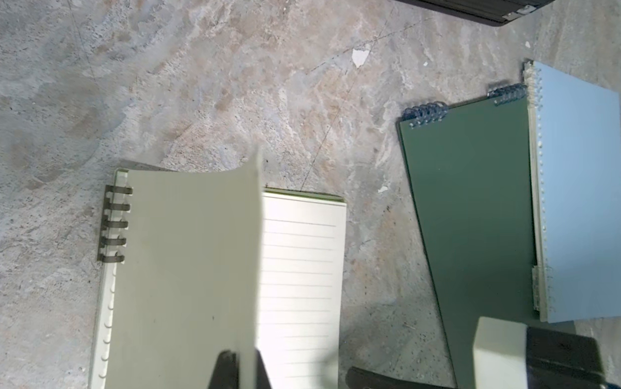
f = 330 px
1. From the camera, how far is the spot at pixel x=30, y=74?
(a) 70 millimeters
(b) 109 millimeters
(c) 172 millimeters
c
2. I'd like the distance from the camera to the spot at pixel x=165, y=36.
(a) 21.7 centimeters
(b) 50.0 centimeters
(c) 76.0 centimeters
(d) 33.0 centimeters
a
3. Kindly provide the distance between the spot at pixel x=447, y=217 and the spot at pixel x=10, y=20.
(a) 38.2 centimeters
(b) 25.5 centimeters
a
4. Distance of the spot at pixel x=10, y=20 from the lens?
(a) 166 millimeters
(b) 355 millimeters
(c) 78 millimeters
a
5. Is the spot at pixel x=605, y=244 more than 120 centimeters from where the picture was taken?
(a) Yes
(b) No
b
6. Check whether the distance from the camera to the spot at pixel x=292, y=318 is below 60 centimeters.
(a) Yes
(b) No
a
